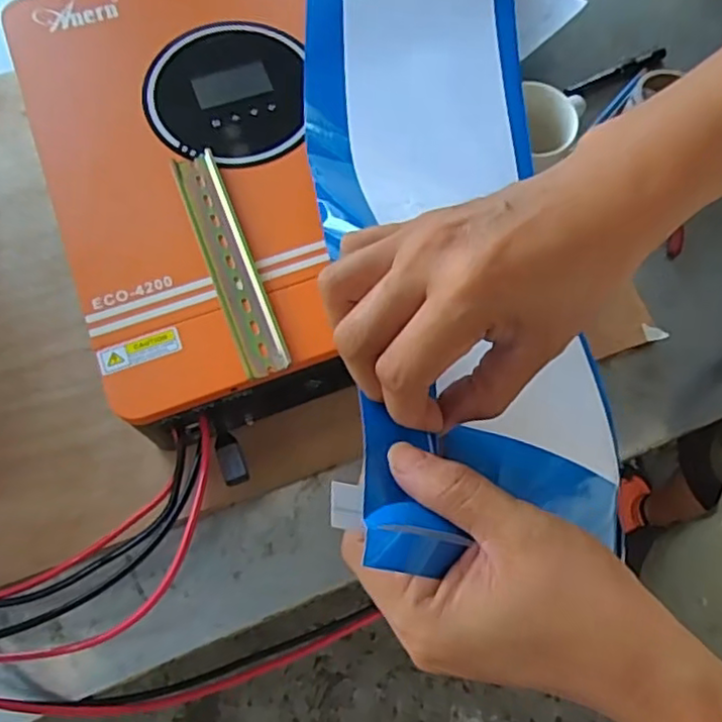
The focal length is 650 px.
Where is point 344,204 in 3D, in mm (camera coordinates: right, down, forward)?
(-11, -113, 470)

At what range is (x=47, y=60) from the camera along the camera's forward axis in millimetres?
578

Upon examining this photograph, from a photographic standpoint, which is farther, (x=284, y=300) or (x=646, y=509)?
(x=646, y=509)

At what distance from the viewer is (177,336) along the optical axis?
49.4cm

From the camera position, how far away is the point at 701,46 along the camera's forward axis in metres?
0.778

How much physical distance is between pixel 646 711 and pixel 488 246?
18.1cm

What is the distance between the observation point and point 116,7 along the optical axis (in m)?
0.598

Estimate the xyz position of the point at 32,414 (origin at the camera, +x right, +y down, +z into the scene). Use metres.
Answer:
(-0.292, 0.048, 0.586)

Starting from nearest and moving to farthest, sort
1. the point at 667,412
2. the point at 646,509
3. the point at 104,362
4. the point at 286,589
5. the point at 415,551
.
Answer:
the point at 415,551
the point at 104,362
the point at 286,589
the point at 667,412
the point at 646,509

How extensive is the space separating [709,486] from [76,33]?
86.0cm

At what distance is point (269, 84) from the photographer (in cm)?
57.5

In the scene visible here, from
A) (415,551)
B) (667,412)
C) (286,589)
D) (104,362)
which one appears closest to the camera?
(415,551)

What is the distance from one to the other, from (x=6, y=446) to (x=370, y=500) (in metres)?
0.433

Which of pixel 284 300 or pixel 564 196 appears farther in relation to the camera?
pixel 284 300

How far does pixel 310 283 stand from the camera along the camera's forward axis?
51.1 cm

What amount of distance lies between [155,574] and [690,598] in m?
0.460

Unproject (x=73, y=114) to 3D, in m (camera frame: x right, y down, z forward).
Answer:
(-0.247, -0.212, 0.566)

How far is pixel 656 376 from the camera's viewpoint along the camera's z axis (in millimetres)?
635

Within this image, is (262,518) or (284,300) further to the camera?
(262,518)

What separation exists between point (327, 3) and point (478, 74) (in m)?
0.159

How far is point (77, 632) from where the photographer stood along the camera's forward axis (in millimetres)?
549

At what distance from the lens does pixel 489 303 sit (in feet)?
0.784

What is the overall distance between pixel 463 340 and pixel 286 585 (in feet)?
1.277
